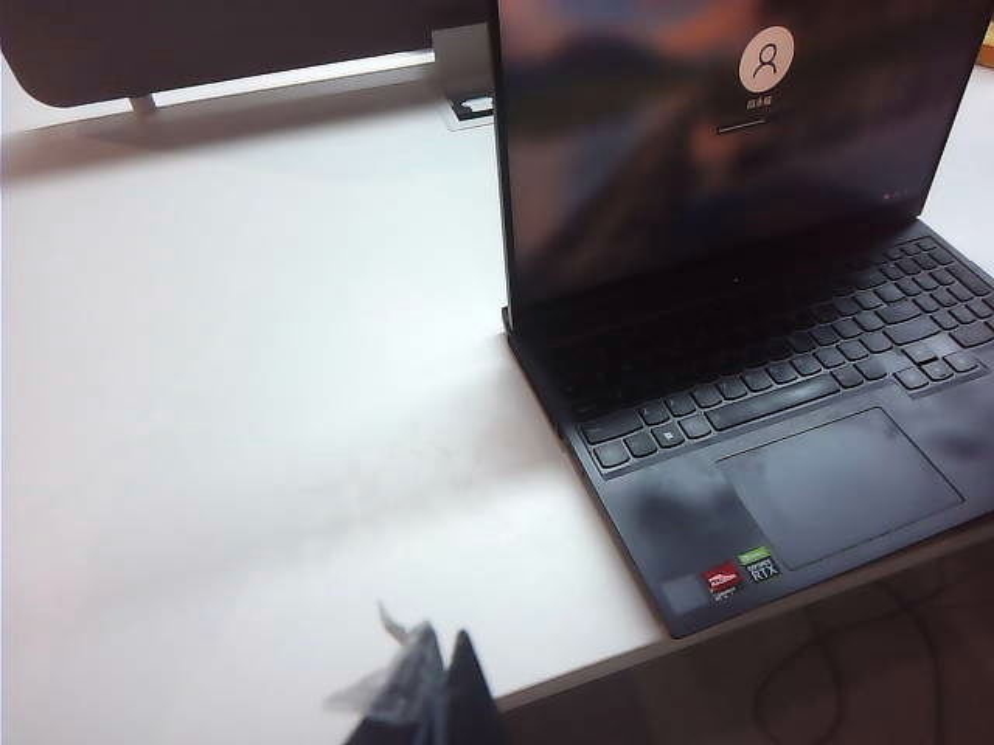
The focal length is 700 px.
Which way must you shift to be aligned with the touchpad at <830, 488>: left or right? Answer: right
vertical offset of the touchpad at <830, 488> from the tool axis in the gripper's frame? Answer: 18 cm down
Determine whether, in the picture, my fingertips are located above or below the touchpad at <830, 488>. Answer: below
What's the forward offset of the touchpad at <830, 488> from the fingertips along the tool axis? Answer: 27 cm
